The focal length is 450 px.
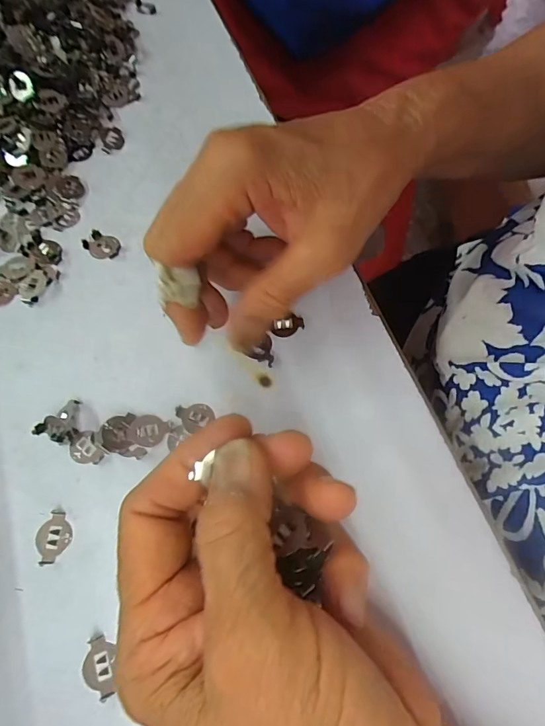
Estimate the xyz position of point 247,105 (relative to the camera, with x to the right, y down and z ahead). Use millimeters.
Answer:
(-19, -188, 326)

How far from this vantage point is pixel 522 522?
0.22 m

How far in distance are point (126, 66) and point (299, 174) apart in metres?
0.25

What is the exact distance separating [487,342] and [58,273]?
0.25m

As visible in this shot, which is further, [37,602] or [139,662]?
[37,602]

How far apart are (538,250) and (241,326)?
14.9cm

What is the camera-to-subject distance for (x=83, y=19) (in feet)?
1.09

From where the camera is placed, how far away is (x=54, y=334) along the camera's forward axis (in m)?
0.25

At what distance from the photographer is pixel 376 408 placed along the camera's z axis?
0.23 meters

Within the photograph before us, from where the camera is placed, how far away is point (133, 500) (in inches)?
5.94

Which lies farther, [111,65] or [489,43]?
[489,43]

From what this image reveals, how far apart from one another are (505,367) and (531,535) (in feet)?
0.26

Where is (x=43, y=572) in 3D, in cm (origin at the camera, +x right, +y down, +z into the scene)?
(-10.3, 9.5, 20.1)

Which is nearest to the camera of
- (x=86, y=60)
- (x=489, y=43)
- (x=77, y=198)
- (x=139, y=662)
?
(x=139, y=662)

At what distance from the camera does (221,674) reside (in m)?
0.10

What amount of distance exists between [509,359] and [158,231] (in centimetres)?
18.2

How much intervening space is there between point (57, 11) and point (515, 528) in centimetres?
45.4

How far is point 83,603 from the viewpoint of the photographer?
19.6 cm

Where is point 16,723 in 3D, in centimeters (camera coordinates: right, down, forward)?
(-10.4, 14.6, 18.1)

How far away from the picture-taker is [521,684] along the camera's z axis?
0.594 ft

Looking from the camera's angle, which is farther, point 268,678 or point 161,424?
point 161,424

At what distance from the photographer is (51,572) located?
201 millimetres

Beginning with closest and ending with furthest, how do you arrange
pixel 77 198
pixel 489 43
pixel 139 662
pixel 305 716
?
pixel 305 716, pixel 139 662, pixel 77 198, pixel 489 43
